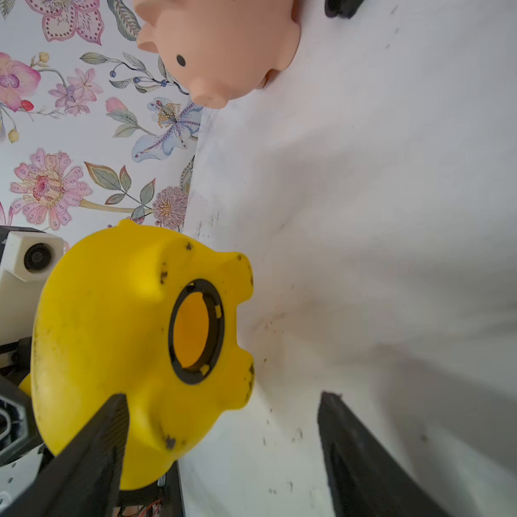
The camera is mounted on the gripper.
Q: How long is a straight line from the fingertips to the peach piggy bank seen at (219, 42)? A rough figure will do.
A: about 19 cm
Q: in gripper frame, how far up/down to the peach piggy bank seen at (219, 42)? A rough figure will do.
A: up 11 cm
